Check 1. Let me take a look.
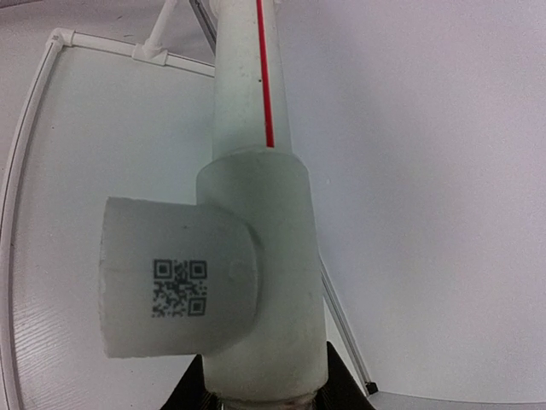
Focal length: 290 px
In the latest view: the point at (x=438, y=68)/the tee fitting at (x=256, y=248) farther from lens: The point at (x=438, y=68).
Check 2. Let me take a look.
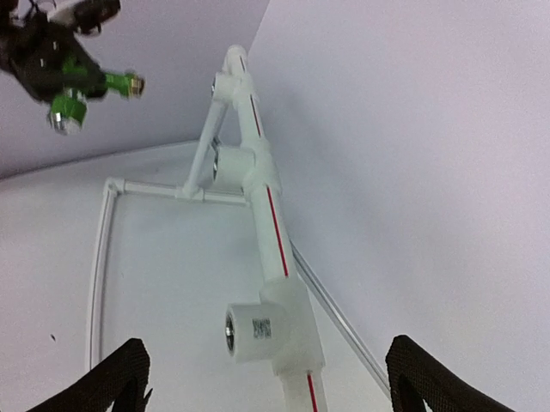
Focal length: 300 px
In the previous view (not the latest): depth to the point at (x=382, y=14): 36.6 centimeters.
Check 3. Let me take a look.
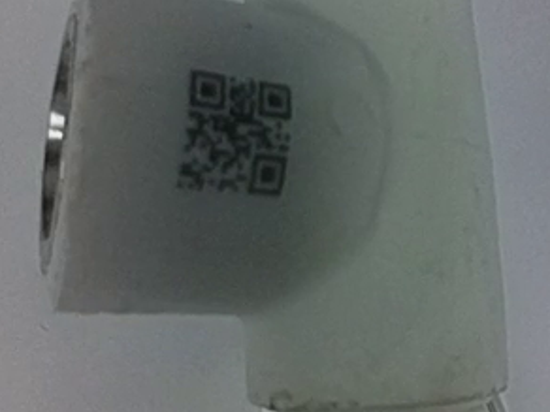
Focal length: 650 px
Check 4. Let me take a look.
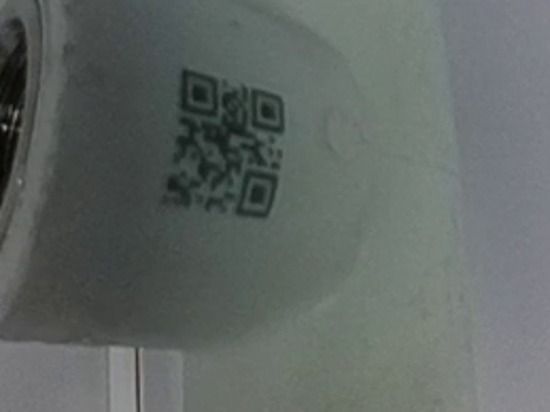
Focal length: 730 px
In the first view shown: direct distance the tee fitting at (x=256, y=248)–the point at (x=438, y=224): 44.2 centimeters.
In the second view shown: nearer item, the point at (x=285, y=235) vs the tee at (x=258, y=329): The tee at (x=258, y=329).
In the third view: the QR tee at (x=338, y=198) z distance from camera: 6.4 centimeters.
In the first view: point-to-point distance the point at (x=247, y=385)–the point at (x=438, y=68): 44.2 centimeters.
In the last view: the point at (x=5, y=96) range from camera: 6.7 centimeters.
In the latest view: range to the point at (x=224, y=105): 6.0 centimeters.
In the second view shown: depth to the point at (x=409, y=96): 44.7 centimeters.
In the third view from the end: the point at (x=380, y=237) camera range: 56.3 centimeters.
